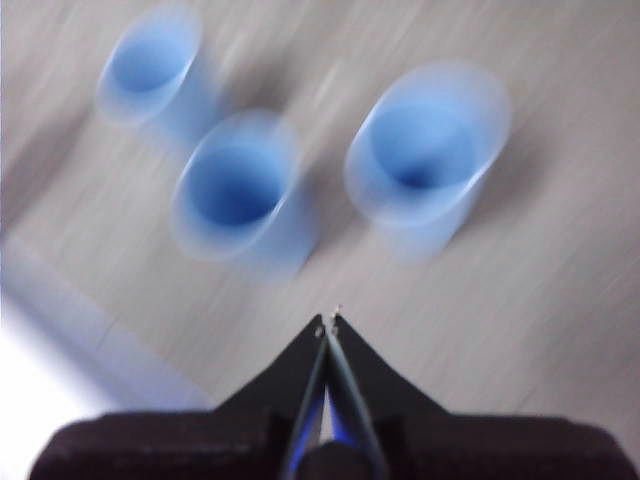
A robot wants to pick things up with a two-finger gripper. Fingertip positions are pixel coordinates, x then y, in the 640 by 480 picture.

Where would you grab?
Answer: [[355, 173], [493, 156]]

